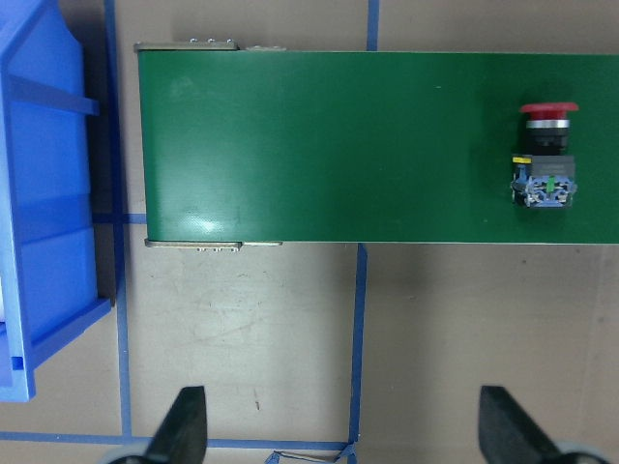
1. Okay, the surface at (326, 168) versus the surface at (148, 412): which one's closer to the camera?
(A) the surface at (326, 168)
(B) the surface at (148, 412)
A
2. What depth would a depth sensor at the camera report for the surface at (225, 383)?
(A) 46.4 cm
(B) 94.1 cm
A
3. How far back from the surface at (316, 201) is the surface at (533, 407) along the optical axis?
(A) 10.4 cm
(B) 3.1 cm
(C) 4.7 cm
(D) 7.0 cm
A
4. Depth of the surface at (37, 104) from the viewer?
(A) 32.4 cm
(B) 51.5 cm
A
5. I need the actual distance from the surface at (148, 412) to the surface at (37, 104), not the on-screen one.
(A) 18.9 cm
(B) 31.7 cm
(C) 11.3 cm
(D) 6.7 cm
B
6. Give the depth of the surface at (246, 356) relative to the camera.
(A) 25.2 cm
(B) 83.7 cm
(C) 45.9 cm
C
